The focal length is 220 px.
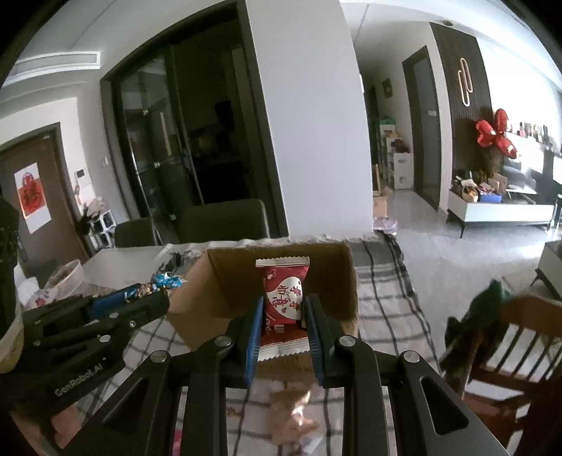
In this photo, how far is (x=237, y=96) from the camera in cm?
129.9

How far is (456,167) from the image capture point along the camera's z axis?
1.671 metres

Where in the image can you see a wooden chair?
(509, 336)

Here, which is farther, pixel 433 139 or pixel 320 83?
pixel 433 139

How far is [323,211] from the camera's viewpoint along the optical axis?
1428 millimetres

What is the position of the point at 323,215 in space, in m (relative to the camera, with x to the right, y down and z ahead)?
(0.264, -0.177, 1.444)

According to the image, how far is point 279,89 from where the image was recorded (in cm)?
107.1

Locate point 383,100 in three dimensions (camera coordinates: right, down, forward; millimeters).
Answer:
(1983, -2851, 3356)

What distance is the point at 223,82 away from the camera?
1239mm

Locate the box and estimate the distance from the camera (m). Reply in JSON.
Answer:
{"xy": [221, 276], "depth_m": 0.374}

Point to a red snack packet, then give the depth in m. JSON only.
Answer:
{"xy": [283, 291], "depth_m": 0.120}

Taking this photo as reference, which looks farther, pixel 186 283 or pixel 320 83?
pixel 320 83

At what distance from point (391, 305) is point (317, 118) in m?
1.154

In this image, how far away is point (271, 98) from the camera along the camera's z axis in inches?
43.58

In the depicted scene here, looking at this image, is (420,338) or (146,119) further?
(146,119)

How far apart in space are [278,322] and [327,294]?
0.254 metres

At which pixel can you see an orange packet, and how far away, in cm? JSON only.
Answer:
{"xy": [292, 417], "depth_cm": 19.2}

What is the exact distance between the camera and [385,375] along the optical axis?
62 millimetres

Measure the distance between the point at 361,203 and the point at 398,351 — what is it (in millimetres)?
1210

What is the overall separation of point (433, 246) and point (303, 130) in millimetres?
1507

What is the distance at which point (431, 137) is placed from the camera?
2124 mm
